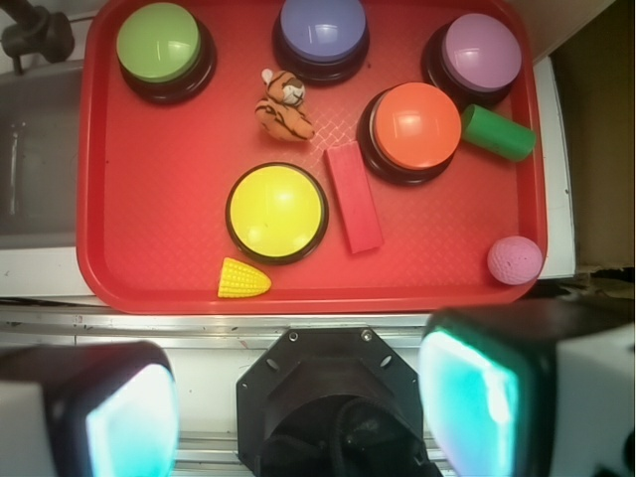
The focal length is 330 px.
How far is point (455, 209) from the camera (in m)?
0.302
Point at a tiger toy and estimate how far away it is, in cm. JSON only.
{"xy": [281, 113], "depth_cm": 26.9}
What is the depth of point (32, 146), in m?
0.310
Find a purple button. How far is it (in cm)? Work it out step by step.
Pixel: (323, 30)
Edge pixels: (282, 31), (364, 31)
Apparent size = 364 - 282 = 82 px
Actual size: about 7.0 cm
Depth = focal length * actual size / apparent size = 330 * 7.0 / 82 = 28.2 cm
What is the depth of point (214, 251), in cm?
29.8
